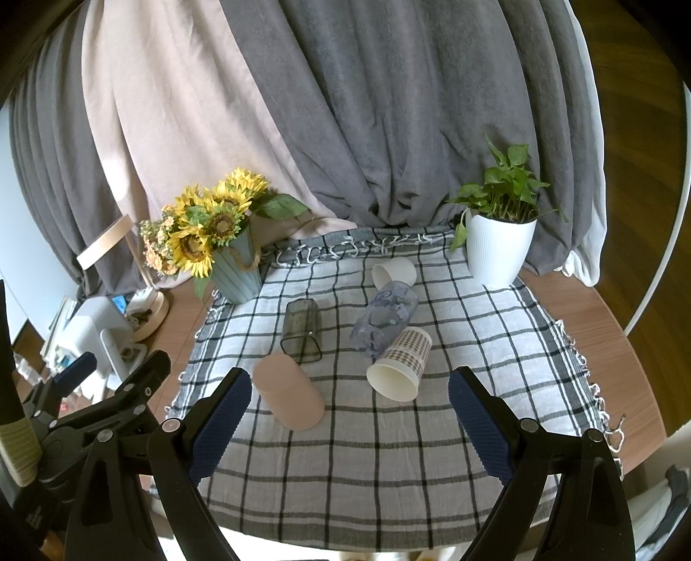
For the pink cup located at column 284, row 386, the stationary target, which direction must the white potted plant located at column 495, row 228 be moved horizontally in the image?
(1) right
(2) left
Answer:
2
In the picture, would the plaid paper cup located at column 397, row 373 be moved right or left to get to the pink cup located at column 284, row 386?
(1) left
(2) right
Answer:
1
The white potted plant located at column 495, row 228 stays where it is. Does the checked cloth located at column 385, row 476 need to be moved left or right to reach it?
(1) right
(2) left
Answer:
1
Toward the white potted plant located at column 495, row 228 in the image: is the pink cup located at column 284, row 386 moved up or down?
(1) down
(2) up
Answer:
2
